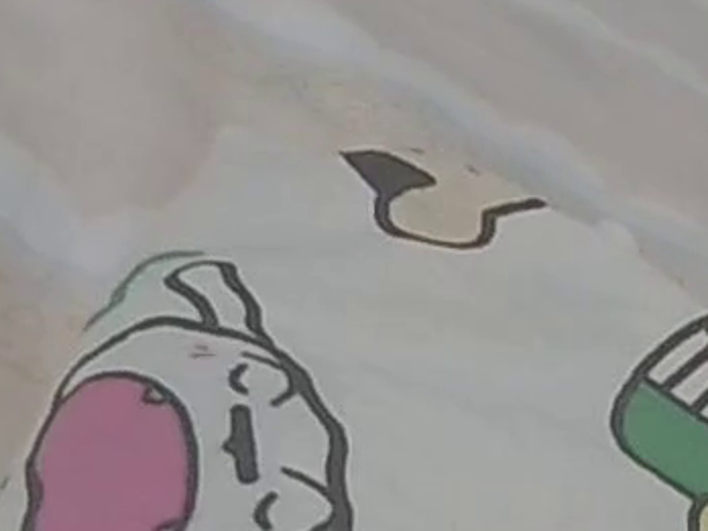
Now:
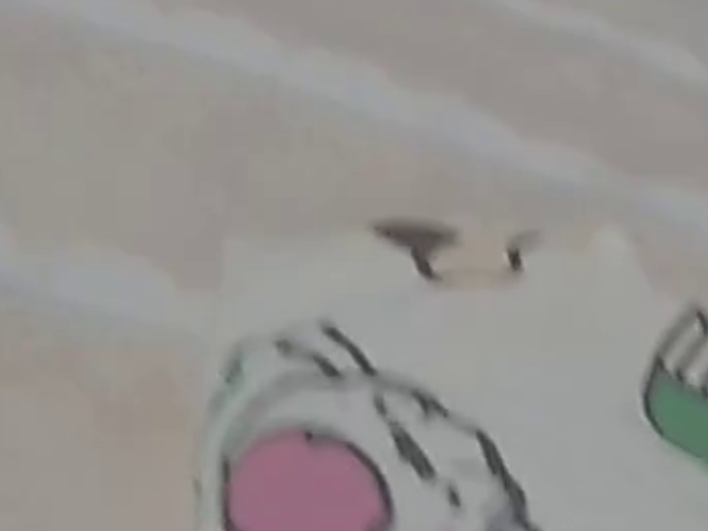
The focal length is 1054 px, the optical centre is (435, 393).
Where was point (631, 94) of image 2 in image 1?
out of view
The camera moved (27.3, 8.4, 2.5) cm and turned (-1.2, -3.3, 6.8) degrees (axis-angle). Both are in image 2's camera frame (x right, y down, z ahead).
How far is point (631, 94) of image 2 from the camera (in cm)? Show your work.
In image 1: out of view, so can't triangulate
Depth ~ 27.9 cm
